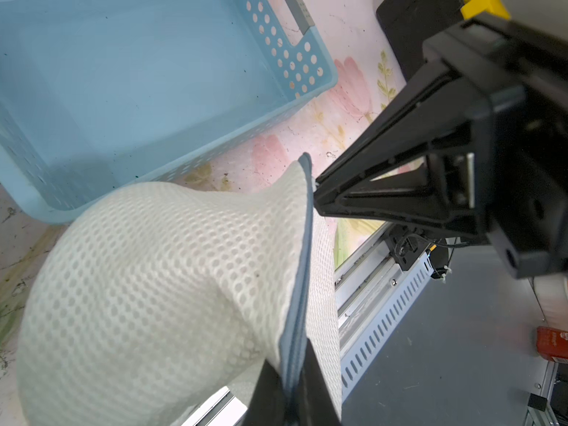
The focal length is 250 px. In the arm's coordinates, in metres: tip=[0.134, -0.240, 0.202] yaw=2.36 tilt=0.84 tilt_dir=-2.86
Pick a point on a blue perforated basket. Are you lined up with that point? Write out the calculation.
Blue perforated basket: at (112, 92)
Going straight down, the gripper lands at: (203, 306)
Error right in the image ~ -0.102 m
Error up in the image ~ 0.194 m
Image right, in the arm's axes = (cos(yaw), sin(yaw)) = (cos(2.36), sin(2.36)) = (-0.710, 0.704)
Image up, in the arm's axes = (-sin(yaw), cos(yaw)) = (-0.704, -0.710)
Move = error right * image right + error up * image up = -0.102 * (-0.710, 0.704) + 0.194 * (-0.704, -0.710) = (-0.064, -0.210) m
Target = tip + move = (0.134, -0.240) + (-0.064, -0.210) = (0.070, -0.450) m
Distance to move = sqrt((-0.064)**2 + (-0.210)**2) = 0.220 m
Lined up (within 0.02 m)? 0.220 >= 0.02, so no
